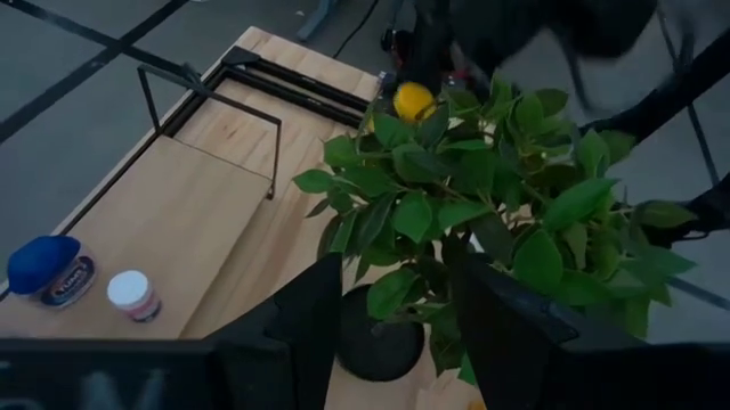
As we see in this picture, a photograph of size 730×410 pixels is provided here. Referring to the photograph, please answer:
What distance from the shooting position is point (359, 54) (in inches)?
89.83

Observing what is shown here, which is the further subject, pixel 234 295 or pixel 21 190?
pixel 21 190

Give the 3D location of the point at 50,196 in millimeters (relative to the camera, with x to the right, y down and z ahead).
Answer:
(-1186, -45, 1367)

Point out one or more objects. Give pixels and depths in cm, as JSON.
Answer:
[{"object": "shelf", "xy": [205, 216], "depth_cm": 53.7}]

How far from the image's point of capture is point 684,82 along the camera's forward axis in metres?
0.54

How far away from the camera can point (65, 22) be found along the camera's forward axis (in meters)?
1.84

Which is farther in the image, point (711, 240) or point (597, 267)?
point (711, 240)

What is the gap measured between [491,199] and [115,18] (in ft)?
8.01

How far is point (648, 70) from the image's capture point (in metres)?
2.94

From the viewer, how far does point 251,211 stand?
0.56 meters

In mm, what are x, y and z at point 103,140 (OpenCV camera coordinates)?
(-1115, -287, 1543)

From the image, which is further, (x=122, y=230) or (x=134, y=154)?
(x=134, y=154)

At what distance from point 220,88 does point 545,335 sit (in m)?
0.79

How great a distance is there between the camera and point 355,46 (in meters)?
2.32

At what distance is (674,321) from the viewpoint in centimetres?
170.5

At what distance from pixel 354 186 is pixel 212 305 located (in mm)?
382

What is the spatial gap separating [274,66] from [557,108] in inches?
26.07

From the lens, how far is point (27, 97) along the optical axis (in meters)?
1.56
